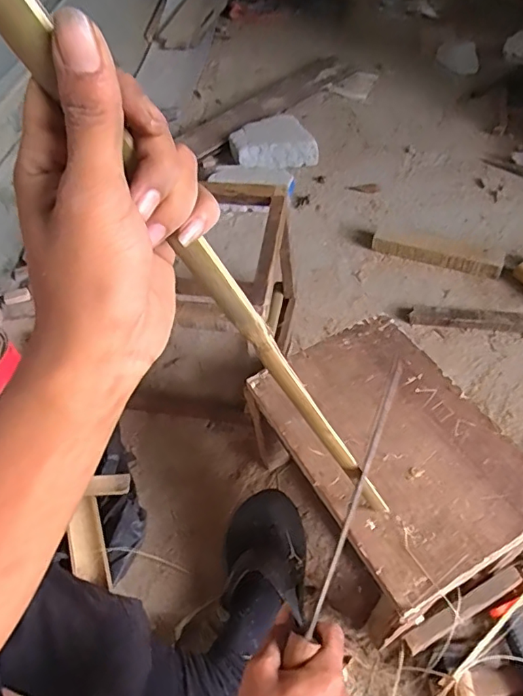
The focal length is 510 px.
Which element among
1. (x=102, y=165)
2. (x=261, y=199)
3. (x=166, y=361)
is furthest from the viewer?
(x=166, y=361)

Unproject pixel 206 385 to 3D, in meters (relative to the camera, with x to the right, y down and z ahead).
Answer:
(-0.101, 0.069, 0.924)

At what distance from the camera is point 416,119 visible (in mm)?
1496

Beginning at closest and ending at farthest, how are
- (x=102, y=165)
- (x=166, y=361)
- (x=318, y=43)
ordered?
(x=102, y=165), (x=166, y=361), (x=318, y=43)

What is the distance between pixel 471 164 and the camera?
1.315 meters

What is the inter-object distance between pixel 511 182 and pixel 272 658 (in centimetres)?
123.8

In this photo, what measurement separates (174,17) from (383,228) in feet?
5.006

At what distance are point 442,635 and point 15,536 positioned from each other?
0.587 metres

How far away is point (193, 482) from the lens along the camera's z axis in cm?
81.0

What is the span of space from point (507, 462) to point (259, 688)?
36.0 centimetres

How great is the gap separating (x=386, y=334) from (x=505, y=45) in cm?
154.6

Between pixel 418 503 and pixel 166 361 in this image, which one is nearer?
pixel 418 503

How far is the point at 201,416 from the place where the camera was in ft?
2.882

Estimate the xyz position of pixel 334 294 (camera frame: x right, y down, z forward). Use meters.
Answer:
(0.151, -0.112, 1.050)

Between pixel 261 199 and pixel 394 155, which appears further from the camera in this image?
pixel 394 155

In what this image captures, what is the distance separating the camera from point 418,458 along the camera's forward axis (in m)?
0.575

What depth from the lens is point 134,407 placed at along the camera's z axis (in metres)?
0.878

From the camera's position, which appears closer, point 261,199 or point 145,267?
point 145,267

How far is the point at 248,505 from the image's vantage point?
715mm

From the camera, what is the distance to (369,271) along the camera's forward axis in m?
1.088

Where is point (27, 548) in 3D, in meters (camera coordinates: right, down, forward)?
(-0.111, 0.095, 0.240)

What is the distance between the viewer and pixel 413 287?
104.4cm

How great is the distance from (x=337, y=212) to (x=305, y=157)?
0.230 metres
